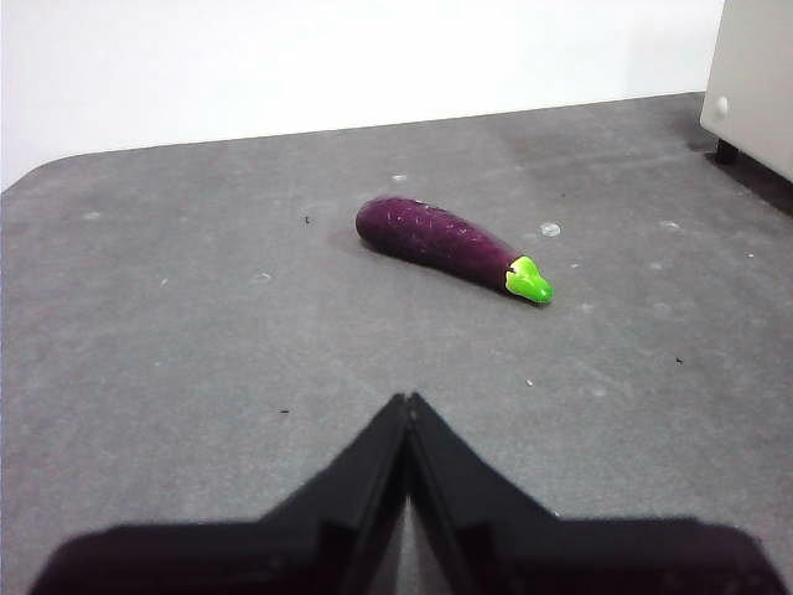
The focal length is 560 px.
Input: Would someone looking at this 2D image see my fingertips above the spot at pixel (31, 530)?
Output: yes
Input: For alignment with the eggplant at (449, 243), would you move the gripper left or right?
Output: right
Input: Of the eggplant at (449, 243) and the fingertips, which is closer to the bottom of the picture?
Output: the fingertips
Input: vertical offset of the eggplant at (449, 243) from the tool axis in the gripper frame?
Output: 3.0 centimetres down
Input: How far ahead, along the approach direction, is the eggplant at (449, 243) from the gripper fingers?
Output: 27.2 centimetres
